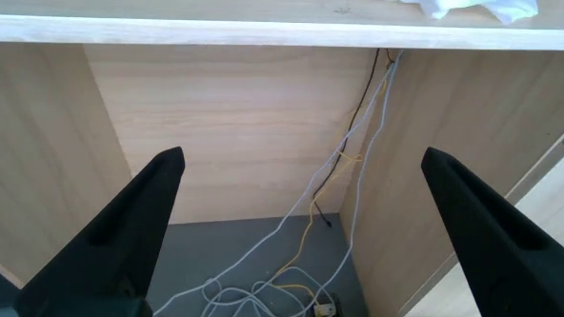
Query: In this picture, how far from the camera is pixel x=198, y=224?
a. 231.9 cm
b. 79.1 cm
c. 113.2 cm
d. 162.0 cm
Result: c
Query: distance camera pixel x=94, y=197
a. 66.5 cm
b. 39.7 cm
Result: a
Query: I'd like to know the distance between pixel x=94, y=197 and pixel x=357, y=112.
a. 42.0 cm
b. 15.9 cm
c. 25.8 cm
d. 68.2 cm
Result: d
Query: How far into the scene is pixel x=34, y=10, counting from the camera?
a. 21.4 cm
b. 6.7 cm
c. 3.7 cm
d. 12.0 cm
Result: a
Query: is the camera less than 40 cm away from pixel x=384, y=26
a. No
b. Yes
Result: b
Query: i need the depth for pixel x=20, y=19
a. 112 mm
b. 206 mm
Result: b
